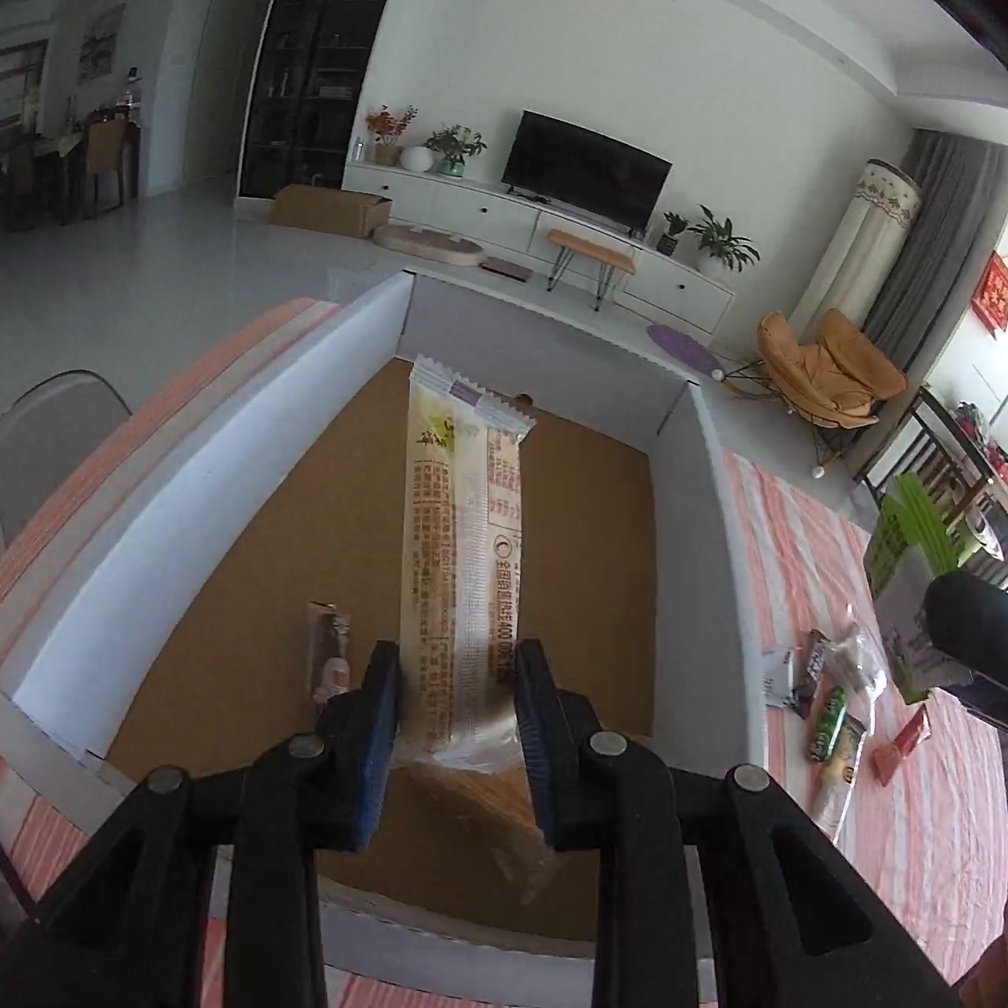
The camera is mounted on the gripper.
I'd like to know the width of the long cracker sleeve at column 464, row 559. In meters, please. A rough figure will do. 0.03 m
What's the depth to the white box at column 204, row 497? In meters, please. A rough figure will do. 0.23 m
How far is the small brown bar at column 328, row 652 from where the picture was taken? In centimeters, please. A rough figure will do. 25 cm
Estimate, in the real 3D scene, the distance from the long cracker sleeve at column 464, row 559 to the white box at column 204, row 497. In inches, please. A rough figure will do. 7 in
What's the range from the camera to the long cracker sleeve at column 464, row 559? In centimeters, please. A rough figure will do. 11 cm
